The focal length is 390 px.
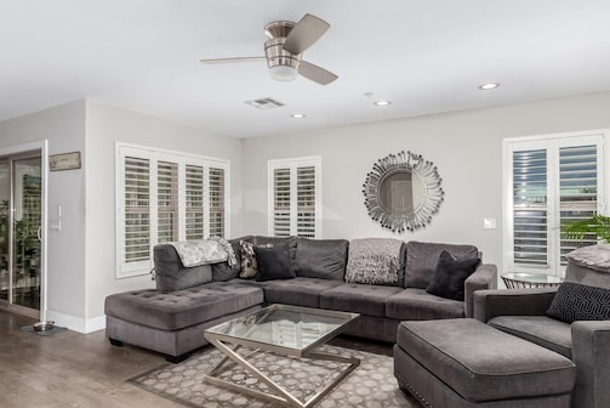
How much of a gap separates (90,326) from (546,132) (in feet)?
17.3

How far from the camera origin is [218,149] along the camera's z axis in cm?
587

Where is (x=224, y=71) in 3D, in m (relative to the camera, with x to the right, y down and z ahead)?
(-0.69, -1.14, 3.35)

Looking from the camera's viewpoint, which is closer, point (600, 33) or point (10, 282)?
point (600, 33)

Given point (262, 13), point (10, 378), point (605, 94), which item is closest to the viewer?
point (262, 13)

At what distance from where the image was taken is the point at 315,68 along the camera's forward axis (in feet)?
8.48

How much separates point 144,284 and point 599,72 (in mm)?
5188

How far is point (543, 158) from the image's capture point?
4124mm

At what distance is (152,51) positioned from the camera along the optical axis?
2943 millimetres

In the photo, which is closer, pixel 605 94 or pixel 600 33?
pixel 600 33

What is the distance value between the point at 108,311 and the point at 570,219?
4.71 m

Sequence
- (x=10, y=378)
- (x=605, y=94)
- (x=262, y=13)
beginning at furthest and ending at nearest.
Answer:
1. (x=605, y=94)
2. (x=10, y=378)
3. (x=262, y=13)

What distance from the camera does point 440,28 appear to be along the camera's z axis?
260cm

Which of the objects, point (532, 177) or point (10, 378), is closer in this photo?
point (10, 378)

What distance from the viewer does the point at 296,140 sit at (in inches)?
228

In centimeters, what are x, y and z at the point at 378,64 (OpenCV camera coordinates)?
(62, -116, 323)

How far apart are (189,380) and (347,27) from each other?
2.78m

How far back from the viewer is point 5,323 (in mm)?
4485

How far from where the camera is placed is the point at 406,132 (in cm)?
492

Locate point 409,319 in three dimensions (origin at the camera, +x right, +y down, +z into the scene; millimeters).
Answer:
(948, 1049, 3497)

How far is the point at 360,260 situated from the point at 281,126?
2233 mm

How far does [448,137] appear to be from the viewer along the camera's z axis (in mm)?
4657

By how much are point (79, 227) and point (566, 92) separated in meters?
5.26
